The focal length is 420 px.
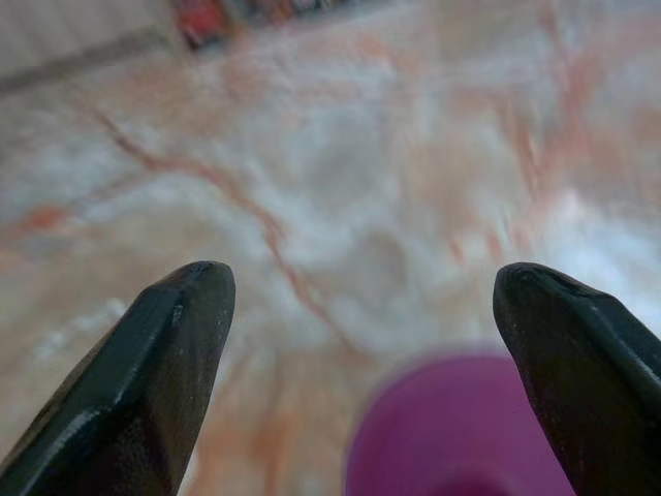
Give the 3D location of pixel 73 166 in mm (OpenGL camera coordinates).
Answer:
(-308, 96, -491)

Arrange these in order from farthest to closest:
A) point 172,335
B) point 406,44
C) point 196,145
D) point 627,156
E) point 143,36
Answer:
point 143,36, point 406,44, point 196,145, point 627,156, point 172,335

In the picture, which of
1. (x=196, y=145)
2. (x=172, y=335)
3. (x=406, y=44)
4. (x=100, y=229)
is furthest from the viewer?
(x=406, y=44)

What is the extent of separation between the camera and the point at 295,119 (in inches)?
17.93

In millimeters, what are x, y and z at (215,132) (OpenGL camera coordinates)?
(-136, 131, -474)

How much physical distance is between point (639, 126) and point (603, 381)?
34.2 cm

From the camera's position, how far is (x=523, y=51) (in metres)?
0.456

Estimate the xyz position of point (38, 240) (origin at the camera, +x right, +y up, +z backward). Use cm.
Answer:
(-27.9, 0.8, -39.2)

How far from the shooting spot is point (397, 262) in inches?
10.82

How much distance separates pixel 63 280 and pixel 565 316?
372 mm

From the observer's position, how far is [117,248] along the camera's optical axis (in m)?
0.355

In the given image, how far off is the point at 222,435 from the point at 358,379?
0.248 ft

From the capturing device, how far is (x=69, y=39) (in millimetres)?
882

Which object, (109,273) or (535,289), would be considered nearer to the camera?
(535,289)

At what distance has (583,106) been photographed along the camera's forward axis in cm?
35.6

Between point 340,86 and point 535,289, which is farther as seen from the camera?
point 340,86

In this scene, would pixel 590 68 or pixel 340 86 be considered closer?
pixel 590 68

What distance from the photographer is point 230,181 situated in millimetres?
391

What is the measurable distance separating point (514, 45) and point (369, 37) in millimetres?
204

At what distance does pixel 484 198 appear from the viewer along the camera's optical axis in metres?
0.301

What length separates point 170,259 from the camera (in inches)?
12.87

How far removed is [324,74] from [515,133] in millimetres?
269
